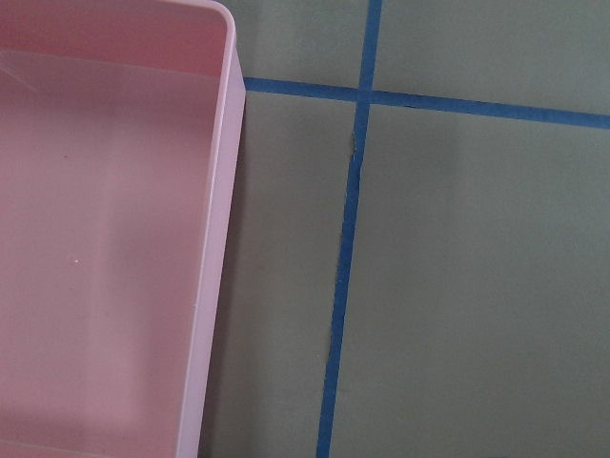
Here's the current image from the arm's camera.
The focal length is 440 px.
Please compute the straight-line distance between the point at <178, 103> and the point at <579, 294>. Answer in millimeters.
=> 342 mm
Depth to the point at <178, 103>, please. Answer in millimeters.
=> 338 mm
Give the depth of the point at <579, 294> relative to the camera. Answer in millimeters.
=> 339 mm
Looking at this photo, what's the depth of the point at <406, 138>? Answer in millimeters.
=> 338 mm
How far apart are the point at <130, 433> and the point at <256, 90> in real space, point to point? Answer in millimeters.
=> 285 mm
From the point at <365, 169>, how far is the point at <406, 138>? Answer in millimeters.
=> 39 mm
I want to know how far the point at <130, 433> is from the camera. Answer in millimeters.
=> 344 mm
